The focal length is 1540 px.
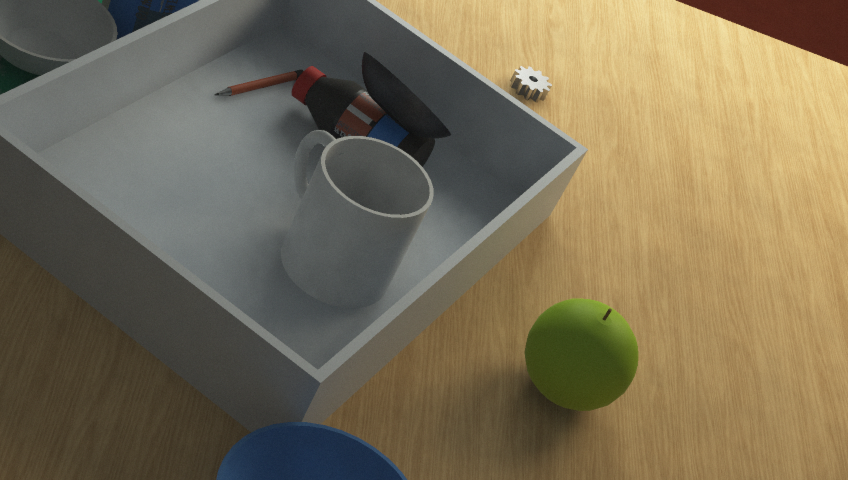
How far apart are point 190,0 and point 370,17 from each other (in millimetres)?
161

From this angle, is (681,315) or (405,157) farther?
(681,315)

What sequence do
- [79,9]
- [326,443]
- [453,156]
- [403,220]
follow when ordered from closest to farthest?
1. [326,443]
2. [403,220]
3. [79,9]
4. [453,156]

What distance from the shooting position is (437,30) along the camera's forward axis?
4.767ft

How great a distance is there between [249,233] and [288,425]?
0.711 ft

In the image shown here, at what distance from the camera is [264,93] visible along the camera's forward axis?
50.07 inches

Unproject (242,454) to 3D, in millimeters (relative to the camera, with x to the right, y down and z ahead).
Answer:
(-111, 132, 943)

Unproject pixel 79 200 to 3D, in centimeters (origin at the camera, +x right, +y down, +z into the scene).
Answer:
(-22.3, -2.6, 99.3)

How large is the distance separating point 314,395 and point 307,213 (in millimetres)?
178

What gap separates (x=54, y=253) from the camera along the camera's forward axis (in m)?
1.027

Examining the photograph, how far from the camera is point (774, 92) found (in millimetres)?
1615

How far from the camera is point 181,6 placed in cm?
122.3

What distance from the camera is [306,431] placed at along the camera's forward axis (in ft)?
3.186

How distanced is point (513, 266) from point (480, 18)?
0.356 metres

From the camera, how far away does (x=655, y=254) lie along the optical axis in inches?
51.96

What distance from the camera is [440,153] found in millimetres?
1303

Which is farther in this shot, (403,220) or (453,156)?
(453,156)
